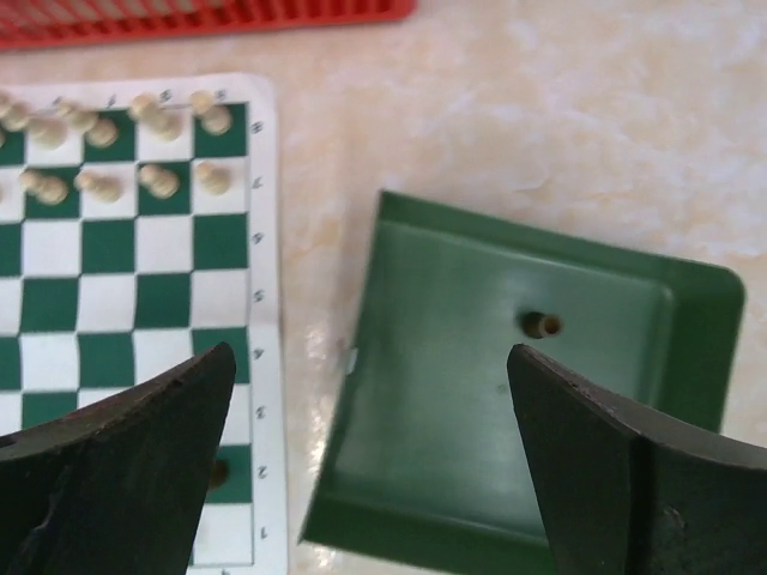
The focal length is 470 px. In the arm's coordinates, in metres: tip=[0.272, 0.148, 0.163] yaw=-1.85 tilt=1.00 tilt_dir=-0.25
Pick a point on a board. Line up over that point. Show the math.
Board: pixel (121, 288)
Spot straight below the gripper: (384, 352)
Offset right in the image ≈ -0.171 m
Offset up in the image ≈ 0.041 m
Image right, in the arm's axes = (cos(yaw), sin(yaw)) = (cos(-1.85), sin(-1.85)) = (-0.276, -0.961)
Image up, in the arm's axes = (-sin(yaw), cos(yaw)) = (0.961, -0.276)
Move = offset right × image right + offset up × image up = -0.171 × (-0.276, -0.961) + 0.041 × (0.961, -0.276) = (0.087, 0.153) m
Target = tip + move = (0.272, 0.148) + (0.087, 0.153) = (0.359, 0.301) m
Distance to move = √(0.087² + 0.153²) = 0.176 m
Already lined up (within 0.02 m)? 0.176 ≥ 0.02, so no
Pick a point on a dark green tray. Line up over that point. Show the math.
Dark green tray: pixel (424, 484)
Spot straight below the gripper: (384, 352)
Offset right in the image ≈ 0.025 m
Offset up in the image ≈ -0.082 m
Image right, in the arm's axes = (cos(yaw), sin(yaw)) = (cos(-1.85), sin(-1.85)) = (-0.276, -0.961)
Image up, in the arm's axes = (-sin(yaw), cos(yaw)) = (0.961, -0.276)
Move = offset right × image right + offset up × image up = 0.025 × (-0.276, -0.961) + (-0.082) × (0.961, -0.276) = (-0.086, -0.001) m
Target = tip + move = (0.272, 0.148) + (-0.086, -0.001) = (0.186, 0.147) m
Distance to move = √((-0.086)² + (-0.001)²) = 0.086 m
Already lined up (within 0.02 m)? 0.086 ≥ 0.02, so no
